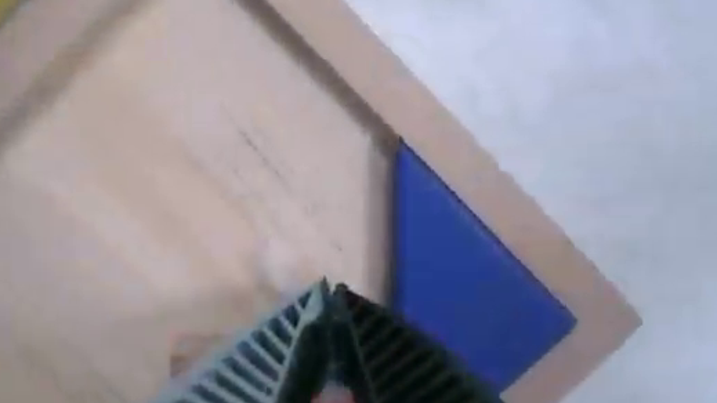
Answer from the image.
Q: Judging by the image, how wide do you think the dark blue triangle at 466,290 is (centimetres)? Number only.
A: 2.3
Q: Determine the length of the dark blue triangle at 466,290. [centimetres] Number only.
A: 3.9
